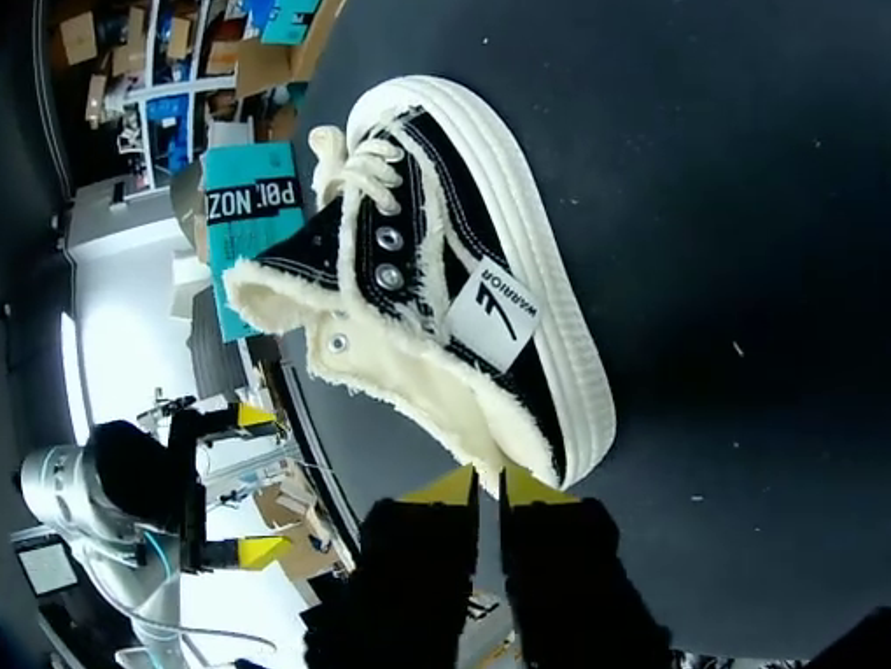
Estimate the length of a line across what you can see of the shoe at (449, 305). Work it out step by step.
Real size ≈ 14.1 cm
Opposite edges: (385, 401), (535, 179)
Size in the image = √((535 - 385)² + (401 - 179)²) = 268 px
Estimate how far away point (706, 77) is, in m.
0.099
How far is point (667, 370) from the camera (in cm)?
14.6
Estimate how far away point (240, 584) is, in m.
1.851
